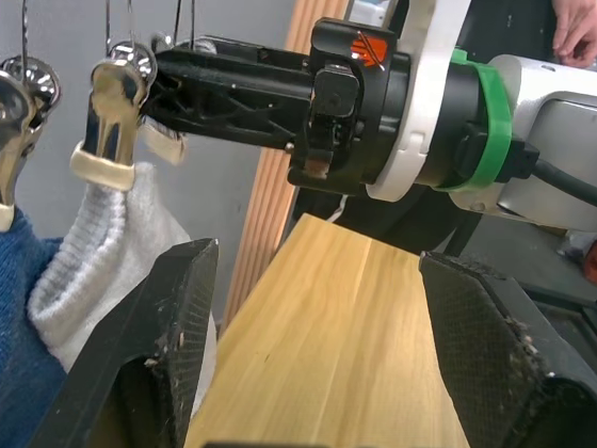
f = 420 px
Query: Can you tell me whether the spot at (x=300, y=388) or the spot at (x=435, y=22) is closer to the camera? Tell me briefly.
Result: The spot at (x=435, y=22) is nearer.
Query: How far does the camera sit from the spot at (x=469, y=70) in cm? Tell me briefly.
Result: The camera is 13.9 centimetres from the spot at (x=469, y=70).
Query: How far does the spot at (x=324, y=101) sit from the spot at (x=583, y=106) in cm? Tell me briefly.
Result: Roughly 8.5 centimetres.
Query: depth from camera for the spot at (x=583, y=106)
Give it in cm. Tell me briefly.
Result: 13.6 centimetres, roughly.
